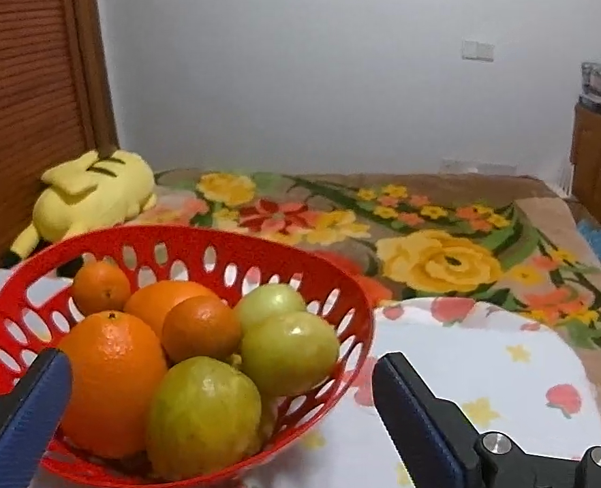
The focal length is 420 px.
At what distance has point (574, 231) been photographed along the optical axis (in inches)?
43.34

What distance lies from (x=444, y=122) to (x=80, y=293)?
2019 mm

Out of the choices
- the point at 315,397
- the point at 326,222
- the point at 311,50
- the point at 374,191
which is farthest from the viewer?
the point at 311,50

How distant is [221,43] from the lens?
1.922 m

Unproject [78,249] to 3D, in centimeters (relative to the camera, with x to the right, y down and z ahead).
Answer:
(-17.5, 0.5, 30.1)

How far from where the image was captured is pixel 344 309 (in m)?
0.264

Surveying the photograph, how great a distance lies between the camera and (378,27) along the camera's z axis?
1.788m

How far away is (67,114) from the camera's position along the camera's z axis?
1068 millimetres

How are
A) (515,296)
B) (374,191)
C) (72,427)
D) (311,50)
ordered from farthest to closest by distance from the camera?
(311,50)
(374,191)
(515,296)
(72,427)

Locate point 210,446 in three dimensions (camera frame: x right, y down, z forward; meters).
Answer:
(-0.037, 0.090, 0.168)

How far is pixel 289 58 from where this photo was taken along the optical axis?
192.6 centimetres

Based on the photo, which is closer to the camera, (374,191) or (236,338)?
(236,338)

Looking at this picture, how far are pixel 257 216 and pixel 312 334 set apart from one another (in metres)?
1.000

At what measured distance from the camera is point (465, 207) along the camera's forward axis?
4.034 ft

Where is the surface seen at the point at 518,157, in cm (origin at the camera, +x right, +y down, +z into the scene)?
(117.5, -43.7, 197.9)

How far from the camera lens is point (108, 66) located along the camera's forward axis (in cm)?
204.0

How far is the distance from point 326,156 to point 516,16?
1.258 m

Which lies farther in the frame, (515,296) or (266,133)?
(266,133)

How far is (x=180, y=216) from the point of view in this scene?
117.8cm

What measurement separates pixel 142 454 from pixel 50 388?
0.164 m

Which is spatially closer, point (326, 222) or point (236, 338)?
point (236, 338)

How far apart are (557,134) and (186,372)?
2.306 m

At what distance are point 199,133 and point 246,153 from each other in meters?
0.282
